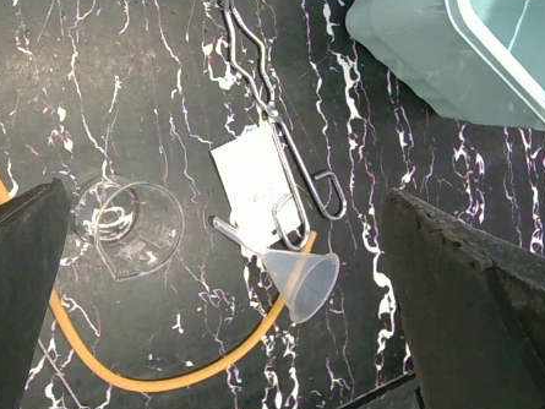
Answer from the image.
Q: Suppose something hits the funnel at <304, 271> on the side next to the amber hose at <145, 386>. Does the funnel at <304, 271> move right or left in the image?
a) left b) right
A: b) right
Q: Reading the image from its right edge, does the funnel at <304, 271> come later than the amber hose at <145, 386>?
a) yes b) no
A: b) no
